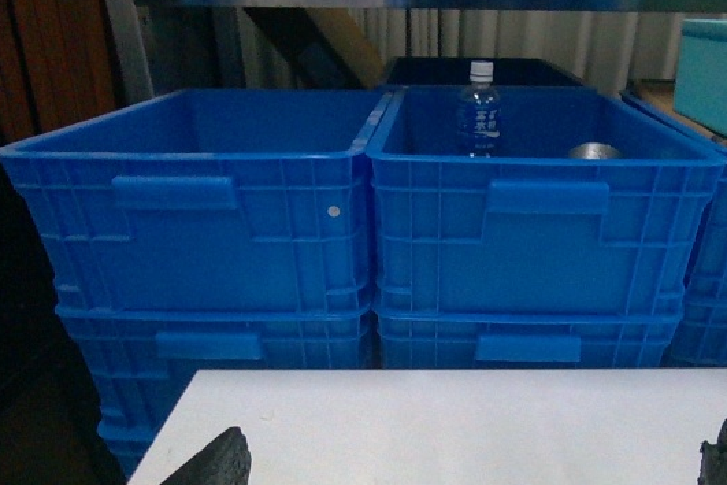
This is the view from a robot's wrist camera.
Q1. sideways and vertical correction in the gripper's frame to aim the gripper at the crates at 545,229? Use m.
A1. 0.095 to the right and 0.112 down

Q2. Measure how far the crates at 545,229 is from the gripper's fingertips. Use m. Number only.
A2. 0.429

